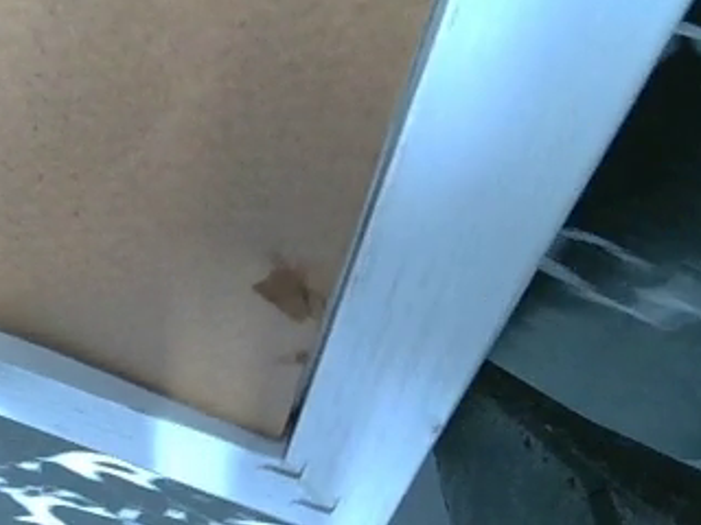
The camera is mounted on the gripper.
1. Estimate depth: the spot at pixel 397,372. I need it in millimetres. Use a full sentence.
Relative to the camera, the spot at pixel 397,372 sits at a depth of 128 millimetres.
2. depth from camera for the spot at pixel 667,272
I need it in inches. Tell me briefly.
The depth of the spot at pixel 667,272 is 5.2 inches.
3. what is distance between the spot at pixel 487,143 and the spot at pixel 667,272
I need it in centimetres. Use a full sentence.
The distance of the spot at pixel 487,143 from the spot at pixel 667,272 is about 4.1 centimetres.
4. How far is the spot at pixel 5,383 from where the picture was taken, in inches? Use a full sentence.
In this image, the depth of the spot at pixel 5,383 is roughly 5.8 inches.
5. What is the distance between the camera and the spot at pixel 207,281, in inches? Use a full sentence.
The range from the camera to the spot at pixel 207,281 is 5.2 inches.
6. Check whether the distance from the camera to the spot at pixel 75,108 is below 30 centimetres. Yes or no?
yes
